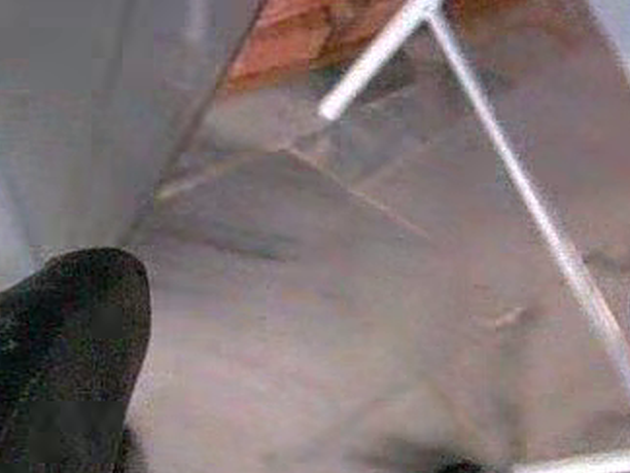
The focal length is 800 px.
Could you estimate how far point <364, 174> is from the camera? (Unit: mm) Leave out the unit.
778
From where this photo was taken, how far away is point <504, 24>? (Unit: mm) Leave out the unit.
859
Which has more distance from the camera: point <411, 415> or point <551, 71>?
point <551, 71>
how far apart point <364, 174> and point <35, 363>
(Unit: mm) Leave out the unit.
716
